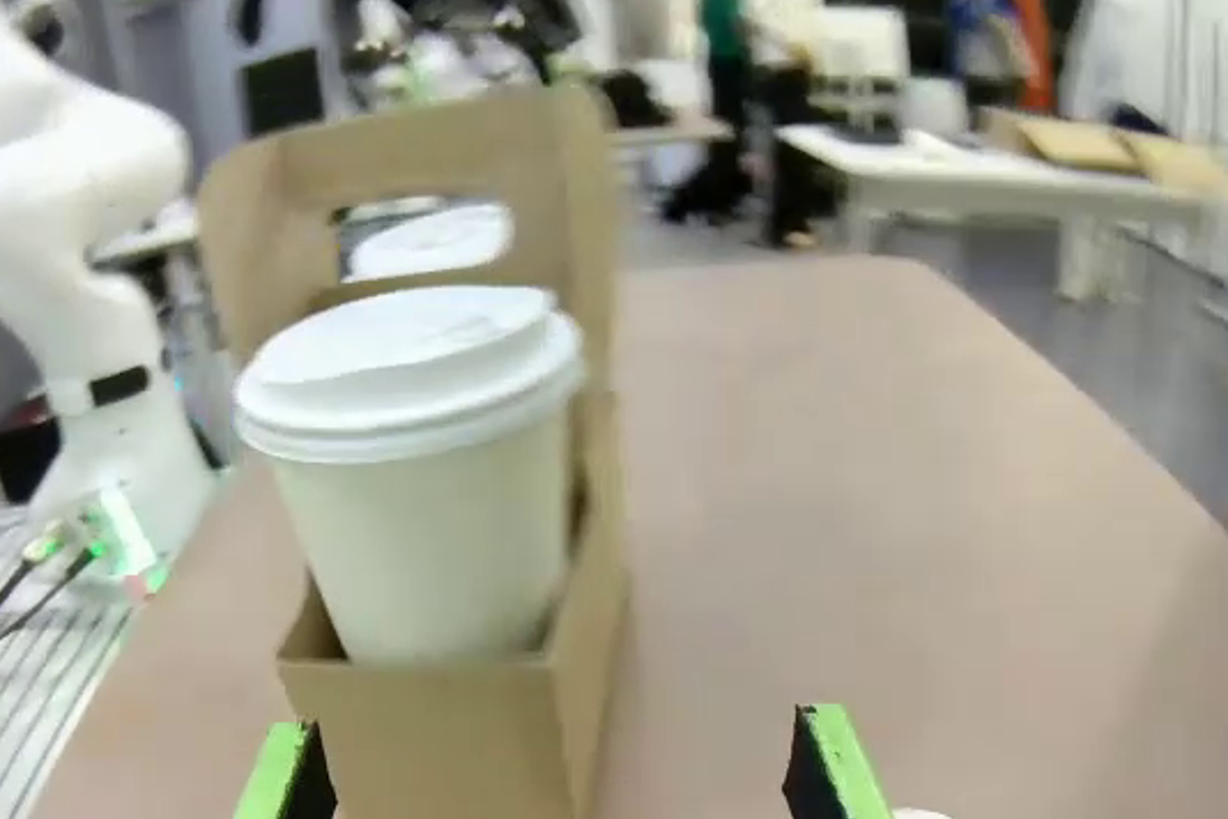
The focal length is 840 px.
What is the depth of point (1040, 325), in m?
2.99
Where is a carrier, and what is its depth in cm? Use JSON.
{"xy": [467, 744], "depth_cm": 23.7}
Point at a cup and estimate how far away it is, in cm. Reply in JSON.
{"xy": [415, 491], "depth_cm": 18.8}
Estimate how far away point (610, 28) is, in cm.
531.1
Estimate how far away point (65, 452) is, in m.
0.68
